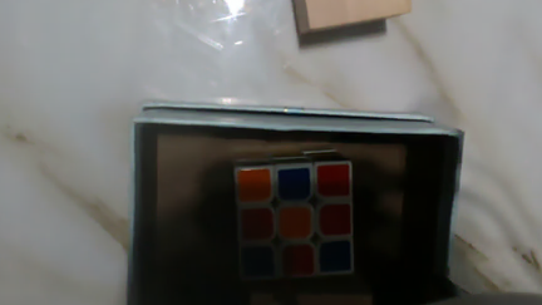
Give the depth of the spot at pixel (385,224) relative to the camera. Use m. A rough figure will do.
0.33 m
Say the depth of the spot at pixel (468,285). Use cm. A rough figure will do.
34 cm
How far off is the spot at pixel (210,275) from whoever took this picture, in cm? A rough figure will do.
33 cm
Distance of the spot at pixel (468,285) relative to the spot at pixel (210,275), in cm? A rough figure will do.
16 cm
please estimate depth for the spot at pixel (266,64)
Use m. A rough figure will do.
0.31 m
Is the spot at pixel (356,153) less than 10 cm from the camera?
no
